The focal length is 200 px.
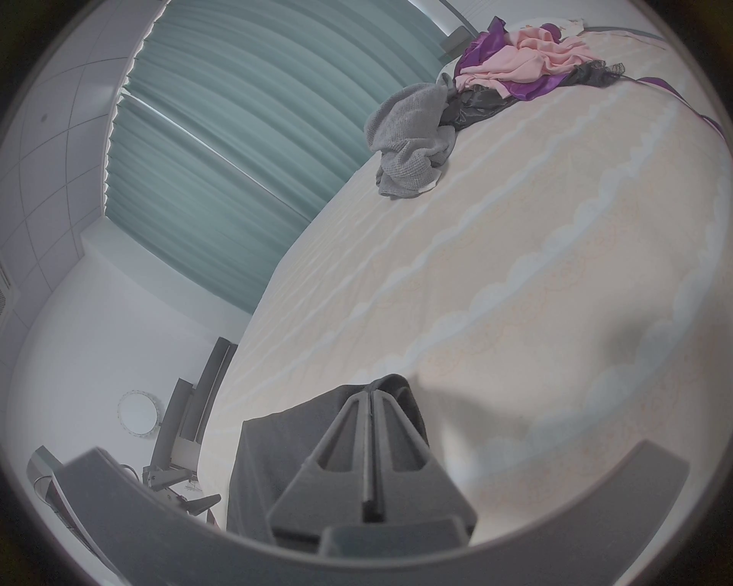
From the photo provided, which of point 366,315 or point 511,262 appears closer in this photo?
point 511,262

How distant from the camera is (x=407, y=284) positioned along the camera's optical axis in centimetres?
16.9

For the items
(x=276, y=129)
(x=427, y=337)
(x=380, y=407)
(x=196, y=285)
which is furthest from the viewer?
(x=196, y=285)

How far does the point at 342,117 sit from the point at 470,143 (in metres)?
1.302

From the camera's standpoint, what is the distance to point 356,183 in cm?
76.0

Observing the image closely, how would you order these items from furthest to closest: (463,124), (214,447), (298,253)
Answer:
(298,253)
(214,447)
(463,124)

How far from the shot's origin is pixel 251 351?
54.9 cm

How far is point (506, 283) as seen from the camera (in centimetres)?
10.0

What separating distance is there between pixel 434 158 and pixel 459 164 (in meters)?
0.037

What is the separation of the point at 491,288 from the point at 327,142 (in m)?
1.520

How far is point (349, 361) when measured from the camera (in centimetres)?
17.2

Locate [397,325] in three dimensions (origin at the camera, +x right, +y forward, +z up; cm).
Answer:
(2.5, 15.2, -2.5)

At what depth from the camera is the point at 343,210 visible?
586mm

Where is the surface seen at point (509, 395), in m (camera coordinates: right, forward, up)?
(0.065, 0.072, -0.046)

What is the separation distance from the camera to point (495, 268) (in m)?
0.110

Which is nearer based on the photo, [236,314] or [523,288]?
[523,288]

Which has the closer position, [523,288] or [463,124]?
[523,288]

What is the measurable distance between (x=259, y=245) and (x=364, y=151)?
1.258 metres

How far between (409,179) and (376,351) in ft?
0.680

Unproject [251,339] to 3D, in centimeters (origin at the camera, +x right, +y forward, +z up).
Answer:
(-41.2, 64.6, -16.6)

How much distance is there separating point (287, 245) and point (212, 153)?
3.379ft

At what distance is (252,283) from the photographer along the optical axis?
2060 millimetres

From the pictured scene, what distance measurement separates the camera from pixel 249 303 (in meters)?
2.285
